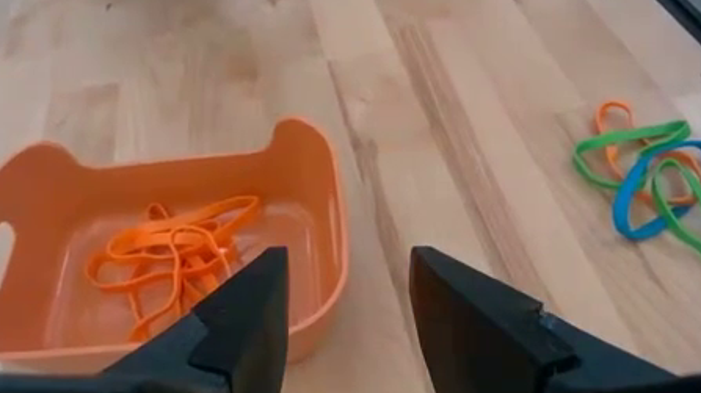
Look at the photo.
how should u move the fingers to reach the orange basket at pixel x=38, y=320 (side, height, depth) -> Move the gripper 13.3 centimetres left, 8.0 centimetres down and 10.0 centimetres forward.
